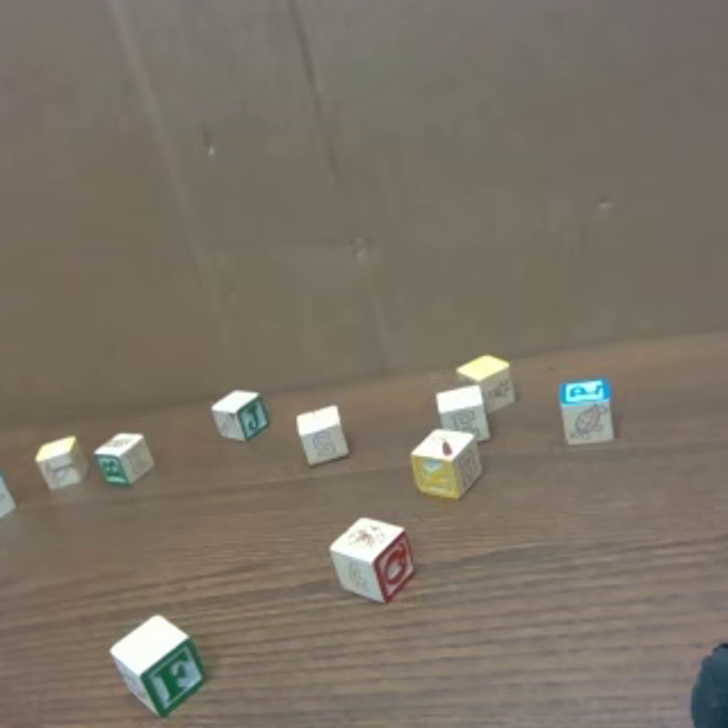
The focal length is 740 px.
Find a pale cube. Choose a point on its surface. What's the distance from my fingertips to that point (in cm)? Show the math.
Where the fingertips would meet: pixel (341, 679), depth ≈ 9.5 cm
Pale cube: pixel (158, 662), depth ≈ 34.8 cm
Forward = object depth − fingertip depth = 34.8 − 9.5 = 25.3 cm
Right of the fingertips ≈ -8.6 cm
Down from the fingertips ≈ 8.5 cm
Total distance = √(forward² + right² + down²) = √(25.3² + (-8.6)² + 8.5²) = 28.0 cm
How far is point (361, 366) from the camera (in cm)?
65.2
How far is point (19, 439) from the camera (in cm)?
75.6
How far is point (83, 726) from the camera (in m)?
0.362
